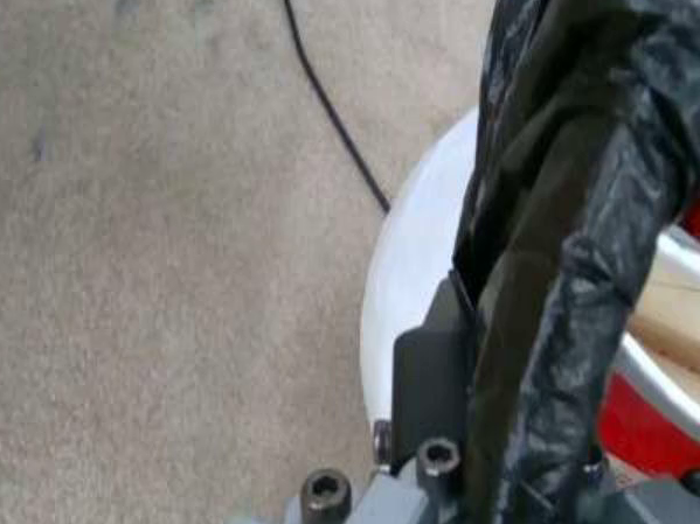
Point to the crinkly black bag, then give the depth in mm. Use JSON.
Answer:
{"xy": [560, 249], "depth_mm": 72}

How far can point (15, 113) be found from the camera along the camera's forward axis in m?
0.477

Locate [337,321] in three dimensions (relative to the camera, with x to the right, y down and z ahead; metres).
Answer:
(-0.010, 0.040, 0.503)

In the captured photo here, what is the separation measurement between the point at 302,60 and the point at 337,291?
0.194m

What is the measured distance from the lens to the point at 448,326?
0.386 ft

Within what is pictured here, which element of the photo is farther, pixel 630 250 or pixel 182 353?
pixel 182 353

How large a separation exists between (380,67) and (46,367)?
388 millimetres

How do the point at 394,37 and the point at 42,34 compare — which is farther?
the point at 394,37

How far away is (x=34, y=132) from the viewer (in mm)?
476

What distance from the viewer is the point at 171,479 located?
0.414 meters

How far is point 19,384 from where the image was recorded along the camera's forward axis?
0.407 m

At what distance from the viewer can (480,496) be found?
7.9 centimetres

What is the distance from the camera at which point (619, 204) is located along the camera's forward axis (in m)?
0.071

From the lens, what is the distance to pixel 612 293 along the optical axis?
0.072m

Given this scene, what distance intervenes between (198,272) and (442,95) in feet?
1.050

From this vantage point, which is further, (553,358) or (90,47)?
(90,47)

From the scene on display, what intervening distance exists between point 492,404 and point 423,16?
0.652 meters

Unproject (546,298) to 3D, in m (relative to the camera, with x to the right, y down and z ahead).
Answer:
(0.026, 0.004, 0.072)
